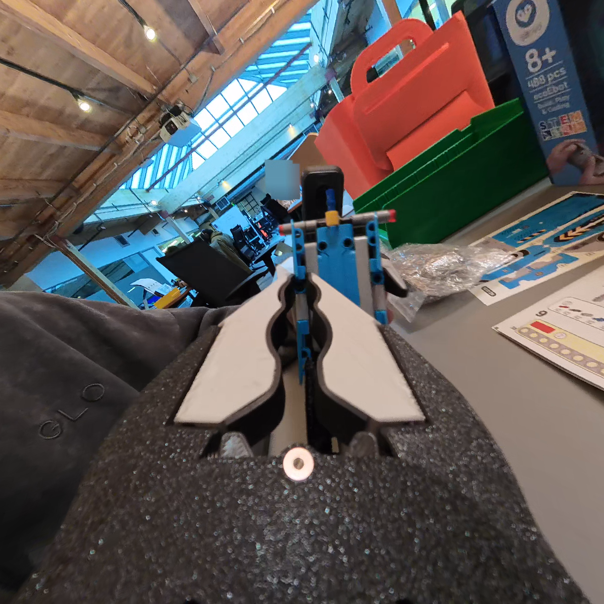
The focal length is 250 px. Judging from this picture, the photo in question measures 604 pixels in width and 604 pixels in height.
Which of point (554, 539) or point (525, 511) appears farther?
point (554, 539)

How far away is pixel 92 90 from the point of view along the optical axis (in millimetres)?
3433

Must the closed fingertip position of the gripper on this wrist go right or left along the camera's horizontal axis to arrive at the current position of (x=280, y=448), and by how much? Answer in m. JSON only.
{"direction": "left", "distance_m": 0.021}

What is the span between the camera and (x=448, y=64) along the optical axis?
1.586 feet

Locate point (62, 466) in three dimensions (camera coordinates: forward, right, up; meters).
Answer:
(0.239, -0.225, -0.155)

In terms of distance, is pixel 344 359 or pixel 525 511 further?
pixel 344 359

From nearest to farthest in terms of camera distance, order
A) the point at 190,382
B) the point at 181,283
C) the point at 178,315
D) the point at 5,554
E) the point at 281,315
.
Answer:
the point at 190,382
the point at 281,315
the point at 5,554
the point at 178,315
the point at 181,283

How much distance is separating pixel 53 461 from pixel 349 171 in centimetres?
75.5

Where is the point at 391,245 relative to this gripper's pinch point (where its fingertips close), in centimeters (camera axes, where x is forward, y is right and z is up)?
(24.5, 14.1, 7.4)

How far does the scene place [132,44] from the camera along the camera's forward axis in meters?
3.25

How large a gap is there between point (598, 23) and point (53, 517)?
2.036ft

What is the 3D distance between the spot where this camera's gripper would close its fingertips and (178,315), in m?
0.37

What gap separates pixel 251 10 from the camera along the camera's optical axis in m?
3.80

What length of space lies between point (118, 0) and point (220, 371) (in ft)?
15.10

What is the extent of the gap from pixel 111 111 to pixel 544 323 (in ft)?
18.63

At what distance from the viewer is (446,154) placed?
52.1cm

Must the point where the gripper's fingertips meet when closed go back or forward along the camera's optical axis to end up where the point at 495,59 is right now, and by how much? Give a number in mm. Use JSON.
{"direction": "forward", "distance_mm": 633}

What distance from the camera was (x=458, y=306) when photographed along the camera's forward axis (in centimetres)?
27.3

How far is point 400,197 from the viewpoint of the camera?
36.3cm

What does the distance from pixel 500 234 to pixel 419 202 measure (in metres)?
0.11

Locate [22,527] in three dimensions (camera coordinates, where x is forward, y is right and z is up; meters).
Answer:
(0.201, -0.222, -0.179)

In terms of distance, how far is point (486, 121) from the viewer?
0.47 m

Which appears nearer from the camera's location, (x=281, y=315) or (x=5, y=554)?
(x=281, y=315)

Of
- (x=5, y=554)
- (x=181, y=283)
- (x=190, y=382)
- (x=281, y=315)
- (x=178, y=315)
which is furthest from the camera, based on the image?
(x=181, y=283)

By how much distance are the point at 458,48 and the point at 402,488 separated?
0.72m

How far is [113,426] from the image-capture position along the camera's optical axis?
11.38 inches

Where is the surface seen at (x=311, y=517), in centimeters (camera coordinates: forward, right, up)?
(4.4, 0.2, -3.8)
